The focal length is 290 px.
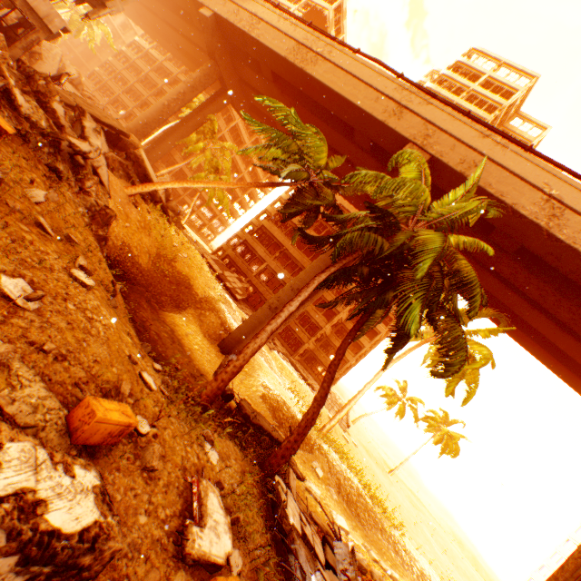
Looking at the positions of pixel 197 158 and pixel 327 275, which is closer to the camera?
pixel 327 275

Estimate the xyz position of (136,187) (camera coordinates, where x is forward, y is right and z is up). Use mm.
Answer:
(15383, -8148, 5456)

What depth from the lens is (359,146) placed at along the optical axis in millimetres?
22656

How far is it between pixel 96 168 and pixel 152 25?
159 feet

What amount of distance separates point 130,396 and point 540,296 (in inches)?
892

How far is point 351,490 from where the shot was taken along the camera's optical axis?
18172 mm

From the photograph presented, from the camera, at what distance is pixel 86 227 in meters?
7.84

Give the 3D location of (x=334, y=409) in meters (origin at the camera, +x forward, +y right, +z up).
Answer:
(34.19, 5.18, -14.05)

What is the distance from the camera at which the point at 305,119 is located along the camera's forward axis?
25.9 m

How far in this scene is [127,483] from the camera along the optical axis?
3736 millimetres

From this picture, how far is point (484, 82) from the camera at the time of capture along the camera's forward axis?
39031 millimetres

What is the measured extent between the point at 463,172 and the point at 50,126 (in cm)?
1886

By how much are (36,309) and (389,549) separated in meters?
21.5

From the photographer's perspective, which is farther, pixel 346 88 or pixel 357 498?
pixel 346 88

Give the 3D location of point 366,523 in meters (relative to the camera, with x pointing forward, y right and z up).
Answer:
(17.08, 4.46, -13.69)

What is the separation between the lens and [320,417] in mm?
23828

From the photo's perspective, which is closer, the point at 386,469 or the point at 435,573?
the point at 435,573

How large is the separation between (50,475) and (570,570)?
13.6 meters

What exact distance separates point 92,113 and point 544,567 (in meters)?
82.4

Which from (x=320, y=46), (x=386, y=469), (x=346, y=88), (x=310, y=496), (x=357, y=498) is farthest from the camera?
(x=386, y=469)

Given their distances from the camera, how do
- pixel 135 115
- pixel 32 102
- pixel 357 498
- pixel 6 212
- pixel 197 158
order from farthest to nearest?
pixel 135 115 → pixel 197 158 → pixel 357 498 → pixel 32 102 → pixel 6 212

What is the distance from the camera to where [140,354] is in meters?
6.39

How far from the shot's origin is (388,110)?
18656 millimetres
